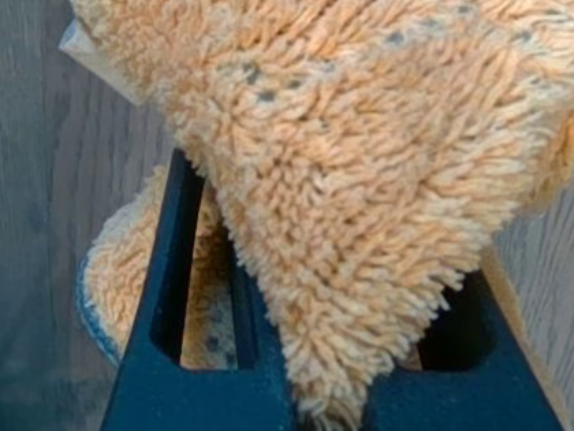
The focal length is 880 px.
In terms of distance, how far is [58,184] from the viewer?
0.449m

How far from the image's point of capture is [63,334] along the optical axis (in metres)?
0.494

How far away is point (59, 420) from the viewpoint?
1.718 feet

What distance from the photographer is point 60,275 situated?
475mm

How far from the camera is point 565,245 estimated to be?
0.469 m

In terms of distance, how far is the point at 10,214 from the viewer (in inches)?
17.96

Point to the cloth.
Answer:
[353, 28]
